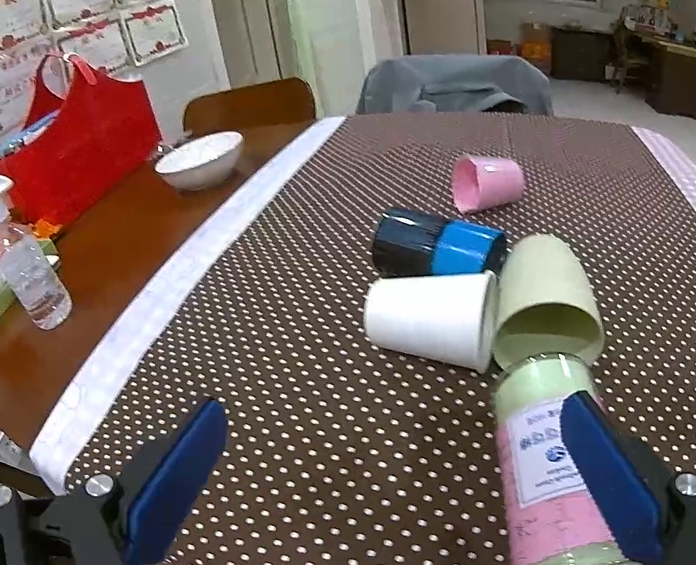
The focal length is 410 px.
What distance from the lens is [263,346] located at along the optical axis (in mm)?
350

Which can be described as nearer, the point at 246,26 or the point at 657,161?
the point at 657,161

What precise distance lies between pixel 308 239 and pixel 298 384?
20.7 cm

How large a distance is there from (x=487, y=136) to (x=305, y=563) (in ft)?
2.178

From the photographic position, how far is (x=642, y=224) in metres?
0.389

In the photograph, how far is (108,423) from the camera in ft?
1.000

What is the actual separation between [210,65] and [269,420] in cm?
155.2

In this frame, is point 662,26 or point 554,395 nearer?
point 554,395

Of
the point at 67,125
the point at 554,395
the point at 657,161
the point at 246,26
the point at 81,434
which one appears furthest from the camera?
the point at 246,26

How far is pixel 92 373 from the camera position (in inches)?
14.07

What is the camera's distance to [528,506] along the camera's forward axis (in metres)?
0.158

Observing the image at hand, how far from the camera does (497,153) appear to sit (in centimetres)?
58.4

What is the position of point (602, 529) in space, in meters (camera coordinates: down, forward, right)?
(0.110, 0.129, 0.109)

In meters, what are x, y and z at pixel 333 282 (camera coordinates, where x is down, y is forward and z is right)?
(0.000, 0.402, -0.014)

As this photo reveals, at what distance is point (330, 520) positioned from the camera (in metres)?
0.220

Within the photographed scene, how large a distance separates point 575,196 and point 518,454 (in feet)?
1.299

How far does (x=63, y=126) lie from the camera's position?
0.658 m

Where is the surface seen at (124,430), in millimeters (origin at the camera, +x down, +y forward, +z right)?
(125, 297, -195)

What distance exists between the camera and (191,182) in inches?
25.37

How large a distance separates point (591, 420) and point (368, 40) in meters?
2.476

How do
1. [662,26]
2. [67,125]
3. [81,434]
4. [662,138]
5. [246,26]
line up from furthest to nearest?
1. [662,26]
2. [246,26]
3. [67,125]
4. [662,138]
5. [81,434]

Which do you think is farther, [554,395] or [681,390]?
[681,390]

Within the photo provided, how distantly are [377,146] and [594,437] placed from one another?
2.107 ft
